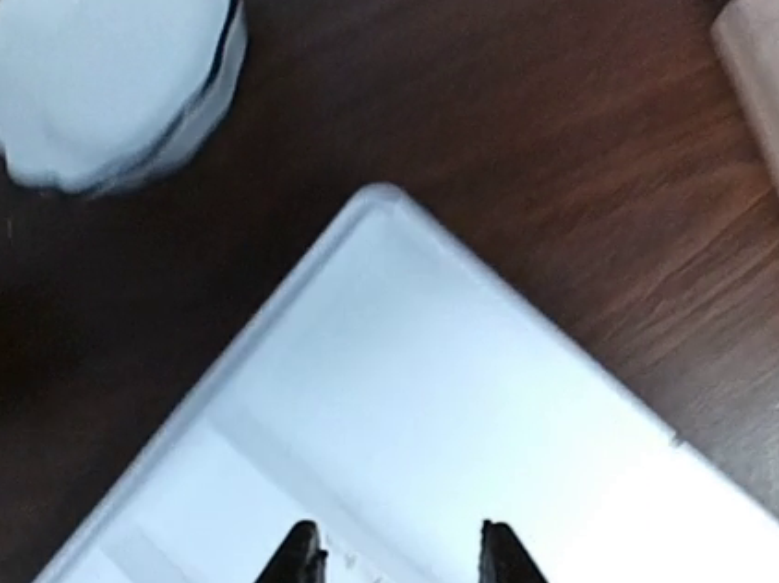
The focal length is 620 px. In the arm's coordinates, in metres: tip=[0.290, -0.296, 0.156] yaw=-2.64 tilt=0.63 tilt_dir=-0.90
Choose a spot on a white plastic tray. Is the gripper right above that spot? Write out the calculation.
White plastic tray: pixel (399, 404)
Spot straight below the gripper: (447, 435)
Error right in the image ≈ -0.019 m
Error up in the image ≈ 0.013 m
Image right, in the arm's axes = (cos(yaw), sin(yaw)) = (cos(-2.64), sin(-2.64)) = (-0.877, -0.481)
Image up, in the arm's axes = (-sin(yaw), cos(yaw)) = (0.481, -0.877)
Move = error right · image right + error up · image up = -0.019 · (-0.877, -0.481) + 0.013 · (0.481, -0.877) = (0.023, -0.002) m
Target = tip + move = (0.290, -0.296) + (0.023, -0.002) = (0.313, -0.298) m
Length of the move = √(0.023² + (-0.002)²) = 0.023 m
Lined up (within 0.02 m)? 0.023 ≥ 0.02, so no
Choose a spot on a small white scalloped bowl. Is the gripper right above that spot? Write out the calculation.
Small white scalloped bowl: pixel (111, 58)
Spot straight below the gripper: (447, 435)
Error right in the image ≈ -0.161 m
Error up in the image ≈ 0.169 m
Image right, in the arm's axes = (cos(yaw), sin(yaw)) = (cos(-2.64), sin(-2.64)) = (-0.877, -0.481)
Image up, in the arm's axes = (-sin(yaw), cos(yaw)) = (0.481, -0.877)
Move = error right · image right + error up · image up = -0.161 · (-0.877, -0.481) + 0.169 · (0.481, -0.877) = (0.222, -0.071) m
Target = tip + move = (0.290, -0.296) + (0.222, -0.071) = (0.512, -0.367) m
Length of the move = √(0.222² + (-0.071)²) = 0.233 m
Lined up (within 0.02 m)? 0.233 ≥ 0.02, so no
